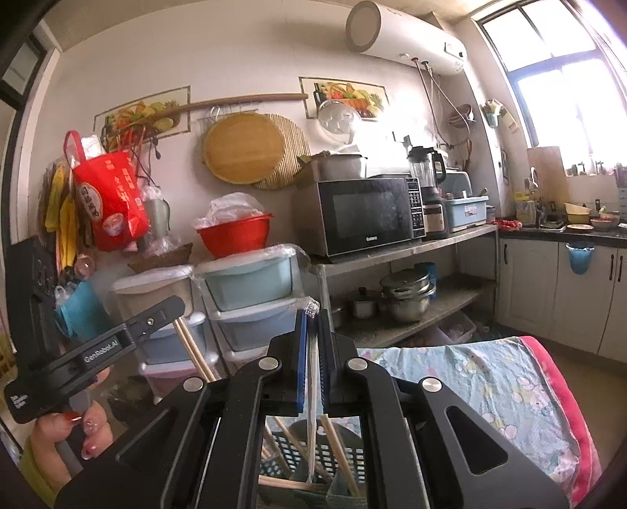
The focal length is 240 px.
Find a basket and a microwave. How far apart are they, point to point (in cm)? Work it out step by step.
Basket: at (242, 235), depth ≈ 75.7 cm
Microwave: at (338, 216), depth ≈ 80.5 cm
Offset in the image plane ≈ 32.1 cm
Depth offset = 80.5 - 75.7 = 4.8 cm
Distance = √(offset in the image plane² + depth offset²) = √(32.1² + 4.8²) = 32.5 cm
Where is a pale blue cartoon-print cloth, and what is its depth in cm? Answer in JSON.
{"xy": [497, 377], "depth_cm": 35.2}
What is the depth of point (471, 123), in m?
1.260
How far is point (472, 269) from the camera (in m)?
1.371
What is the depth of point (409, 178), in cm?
90.3
